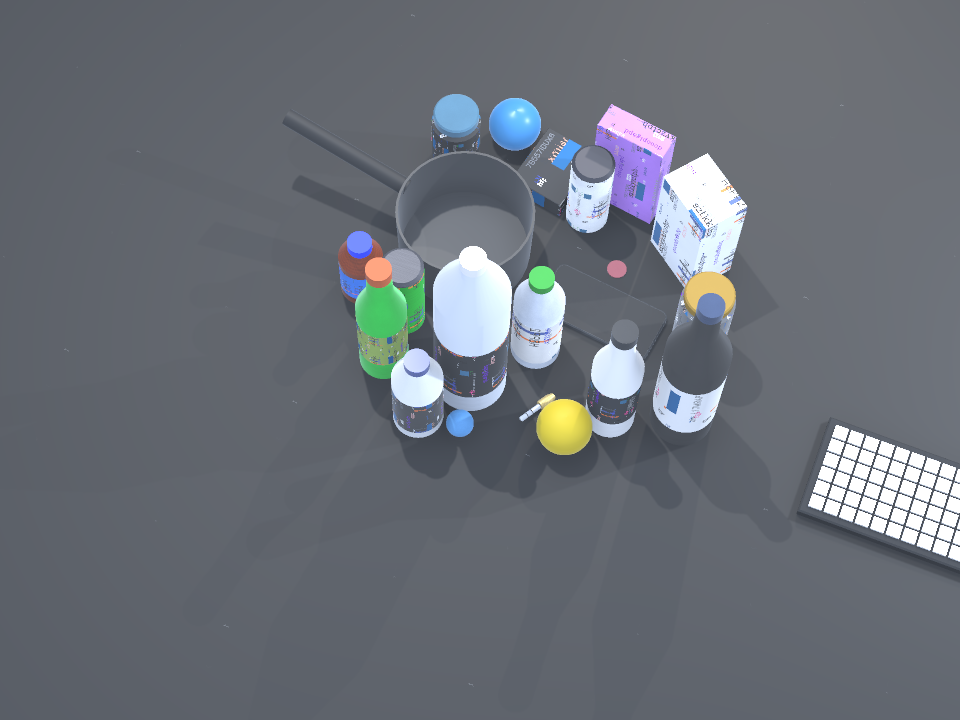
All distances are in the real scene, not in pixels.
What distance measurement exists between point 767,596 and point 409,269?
56.5 centimetres

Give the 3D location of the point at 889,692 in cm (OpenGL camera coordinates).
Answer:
(46.6, -37.8, -223.3)

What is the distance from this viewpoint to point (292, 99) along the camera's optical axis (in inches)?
100.51

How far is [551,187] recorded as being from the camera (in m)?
2.47

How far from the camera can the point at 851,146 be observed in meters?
2.54

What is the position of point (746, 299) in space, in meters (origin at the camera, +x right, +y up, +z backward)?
(0.332, 0.075, -2.441)

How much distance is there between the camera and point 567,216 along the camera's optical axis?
2.47 meters

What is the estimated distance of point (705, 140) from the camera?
253.7 cm

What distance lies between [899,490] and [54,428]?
3.313ft

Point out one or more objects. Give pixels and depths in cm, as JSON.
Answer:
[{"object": "phone", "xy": [605, 308], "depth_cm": 242.3}, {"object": "jar", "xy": [455, 125], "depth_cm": 240.5}]

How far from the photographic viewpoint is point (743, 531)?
91.01 inches

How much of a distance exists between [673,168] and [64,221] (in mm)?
777

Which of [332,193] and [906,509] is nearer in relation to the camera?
[906,509]

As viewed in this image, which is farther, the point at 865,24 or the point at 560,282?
the point at 865,24

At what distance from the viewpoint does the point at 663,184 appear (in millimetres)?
2340

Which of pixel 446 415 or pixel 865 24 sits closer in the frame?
pixel 446 415

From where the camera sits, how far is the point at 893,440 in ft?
7.71

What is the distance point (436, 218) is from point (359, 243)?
0.559 feet
